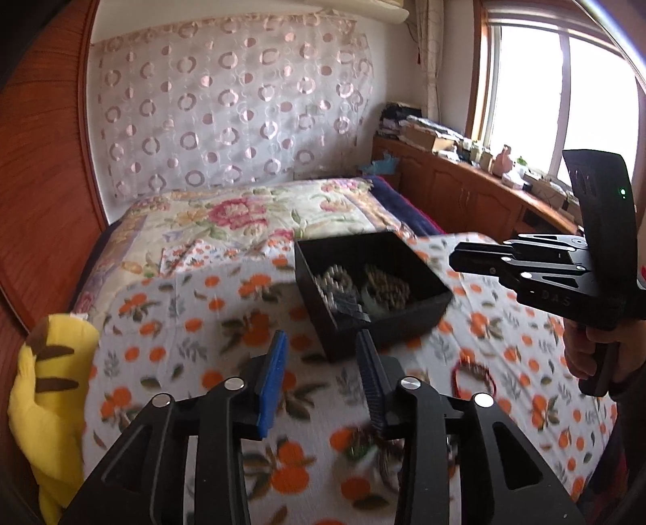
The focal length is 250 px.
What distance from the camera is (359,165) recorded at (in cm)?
213.2

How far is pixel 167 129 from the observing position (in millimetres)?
1367

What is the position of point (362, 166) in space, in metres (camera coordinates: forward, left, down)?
(1.929, -0.336, -0.911)

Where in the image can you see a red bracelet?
[472, 378]

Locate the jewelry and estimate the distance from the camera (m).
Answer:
[388,288], 0.280 m

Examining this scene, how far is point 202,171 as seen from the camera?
1.70m

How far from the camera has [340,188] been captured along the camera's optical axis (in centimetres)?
130.0

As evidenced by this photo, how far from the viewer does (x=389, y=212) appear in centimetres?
114.9

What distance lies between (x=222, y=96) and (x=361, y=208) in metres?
1.40

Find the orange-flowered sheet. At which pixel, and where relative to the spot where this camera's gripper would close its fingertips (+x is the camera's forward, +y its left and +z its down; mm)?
(194, 343), offset (89, 129, 35)

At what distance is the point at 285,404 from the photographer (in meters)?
0.18

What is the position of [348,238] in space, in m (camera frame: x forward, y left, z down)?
(0.287, -0.030, -0.043)

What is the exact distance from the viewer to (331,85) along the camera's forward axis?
1.59m

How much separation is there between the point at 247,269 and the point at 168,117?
1.86 m

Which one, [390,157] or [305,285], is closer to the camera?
[305,285]

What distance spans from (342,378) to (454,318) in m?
0.16

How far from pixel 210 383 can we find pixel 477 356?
0.893ft

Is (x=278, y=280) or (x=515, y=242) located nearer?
(x=515, y=242)

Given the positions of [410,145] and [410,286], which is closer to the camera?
[410,286]

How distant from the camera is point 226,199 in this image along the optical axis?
1.13 metres

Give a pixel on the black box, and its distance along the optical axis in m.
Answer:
(408, 319), 0.208 m
